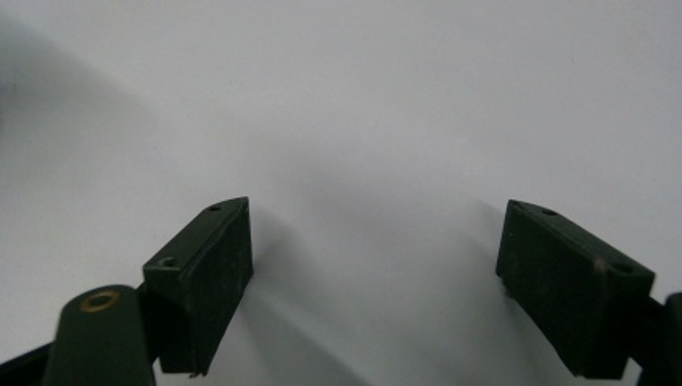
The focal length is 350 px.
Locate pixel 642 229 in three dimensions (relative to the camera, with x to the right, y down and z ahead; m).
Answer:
(0.097, 0.012, 0.111)

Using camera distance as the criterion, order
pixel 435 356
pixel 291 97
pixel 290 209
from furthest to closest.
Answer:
pixel 291 97 > pixel 290 209 > pixel 435 356

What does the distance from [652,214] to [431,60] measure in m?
0.095

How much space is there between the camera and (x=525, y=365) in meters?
0.094

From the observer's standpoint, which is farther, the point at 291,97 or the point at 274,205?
the point at 291,97

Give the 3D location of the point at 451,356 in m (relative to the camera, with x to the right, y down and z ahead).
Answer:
(0.030, 0.045, 0.095)

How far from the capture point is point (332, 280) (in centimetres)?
10.4

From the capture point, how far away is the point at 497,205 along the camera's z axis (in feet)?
0.378

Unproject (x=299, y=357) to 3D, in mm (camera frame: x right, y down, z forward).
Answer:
(-11, 45, 95)

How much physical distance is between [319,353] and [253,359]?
0.018 metres

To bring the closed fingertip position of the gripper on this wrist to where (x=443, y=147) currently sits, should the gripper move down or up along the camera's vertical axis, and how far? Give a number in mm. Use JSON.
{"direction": "up", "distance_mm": 23}

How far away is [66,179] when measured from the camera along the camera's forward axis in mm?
120

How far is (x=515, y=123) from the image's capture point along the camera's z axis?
13.1 centimetres

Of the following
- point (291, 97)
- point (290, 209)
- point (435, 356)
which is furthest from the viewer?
point (291, 97)

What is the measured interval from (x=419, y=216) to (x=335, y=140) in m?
0.041

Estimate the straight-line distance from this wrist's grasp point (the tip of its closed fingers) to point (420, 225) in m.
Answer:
0.017

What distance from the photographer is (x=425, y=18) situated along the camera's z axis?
160 mm

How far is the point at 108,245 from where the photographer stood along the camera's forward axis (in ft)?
0.359

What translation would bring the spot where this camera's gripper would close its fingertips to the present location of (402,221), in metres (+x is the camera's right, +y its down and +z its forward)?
(0.011, 0.003, 0.001)

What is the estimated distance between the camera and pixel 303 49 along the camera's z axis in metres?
0.150

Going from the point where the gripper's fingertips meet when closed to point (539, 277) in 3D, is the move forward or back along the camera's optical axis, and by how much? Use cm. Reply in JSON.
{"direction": "back", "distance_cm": 3.9}

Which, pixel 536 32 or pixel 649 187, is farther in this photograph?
pixel 536 32

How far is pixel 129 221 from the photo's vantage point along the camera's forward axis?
113 millimetres

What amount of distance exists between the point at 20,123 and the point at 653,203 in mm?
228

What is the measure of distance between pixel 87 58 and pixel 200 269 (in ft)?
0.452

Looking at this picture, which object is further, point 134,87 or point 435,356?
point 134,87

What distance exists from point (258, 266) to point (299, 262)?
1.3 centimetres
